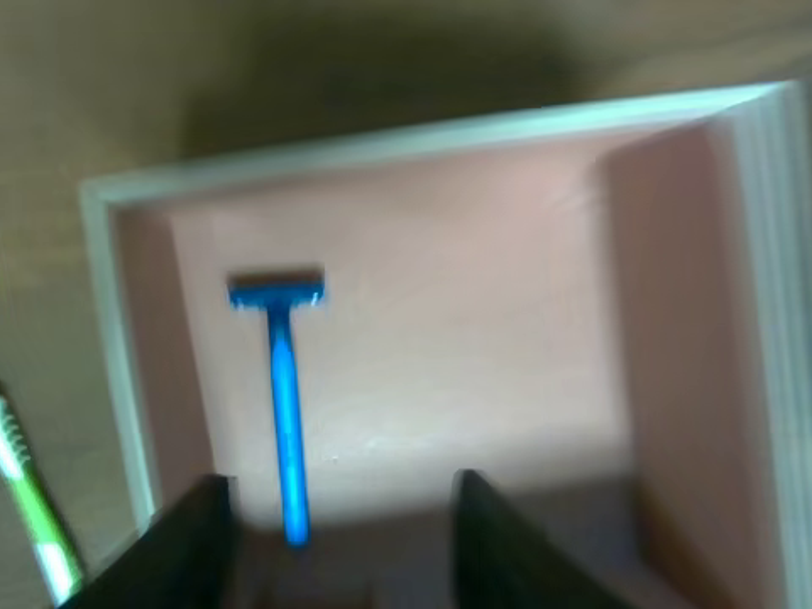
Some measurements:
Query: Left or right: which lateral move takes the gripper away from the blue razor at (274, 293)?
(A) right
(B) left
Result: (A) right
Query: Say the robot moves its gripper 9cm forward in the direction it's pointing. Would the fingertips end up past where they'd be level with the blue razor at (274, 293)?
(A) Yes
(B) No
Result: (B) No
